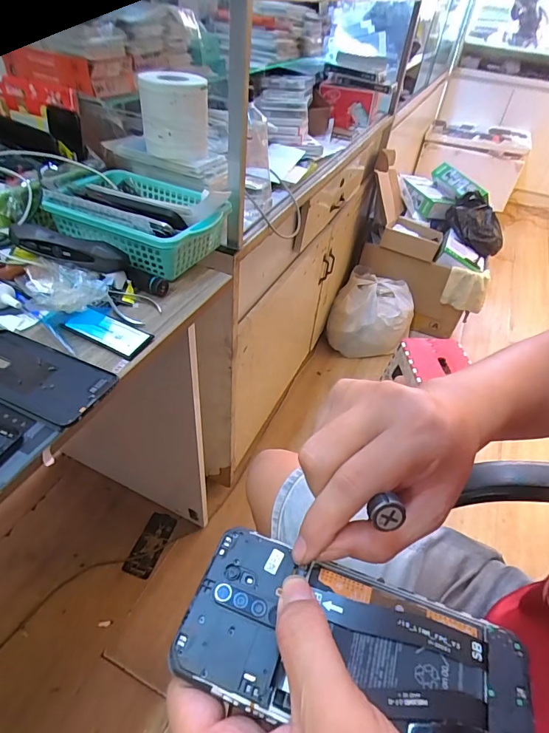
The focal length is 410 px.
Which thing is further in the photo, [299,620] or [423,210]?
[423,210]

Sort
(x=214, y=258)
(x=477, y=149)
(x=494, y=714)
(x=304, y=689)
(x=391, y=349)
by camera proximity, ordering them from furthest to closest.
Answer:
(x=477, y=149)
(x=391, y=349)
(x=214, y=258)
(x=494, y=714)
(x=304, y=689)

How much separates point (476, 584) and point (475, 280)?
1261mm

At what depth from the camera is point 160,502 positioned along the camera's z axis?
1.098m

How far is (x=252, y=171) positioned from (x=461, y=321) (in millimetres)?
1150

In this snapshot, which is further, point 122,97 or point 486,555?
point 122,97

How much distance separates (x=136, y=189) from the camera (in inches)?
26.22

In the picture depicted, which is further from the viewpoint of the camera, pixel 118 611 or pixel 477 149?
pixel 477 149

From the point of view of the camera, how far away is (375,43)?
1.709 meters

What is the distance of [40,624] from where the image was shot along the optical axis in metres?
0.887

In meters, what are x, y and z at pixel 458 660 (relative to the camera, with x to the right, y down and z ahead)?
(0.086, 0.138, 0.193)

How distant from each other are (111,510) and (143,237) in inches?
32.64

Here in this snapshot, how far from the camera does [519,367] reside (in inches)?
13.29

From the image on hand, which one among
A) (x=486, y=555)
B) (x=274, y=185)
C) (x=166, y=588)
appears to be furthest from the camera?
(x=166, y=588)

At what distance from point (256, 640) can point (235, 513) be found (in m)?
0.964

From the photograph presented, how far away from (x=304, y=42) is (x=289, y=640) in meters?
1.523

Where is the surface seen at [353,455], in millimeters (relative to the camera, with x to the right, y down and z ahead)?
(40, 46, 212)

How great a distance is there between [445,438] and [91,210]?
51.1 centimetres

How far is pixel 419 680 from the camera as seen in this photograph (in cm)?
18.7

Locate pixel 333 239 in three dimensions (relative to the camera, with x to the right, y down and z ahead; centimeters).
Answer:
(17.5, -38.0, 123.1)

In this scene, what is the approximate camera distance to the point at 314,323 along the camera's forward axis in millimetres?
1490

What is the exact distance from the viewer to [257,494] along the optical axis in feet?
1.943

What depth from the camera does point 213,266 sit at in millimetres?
681
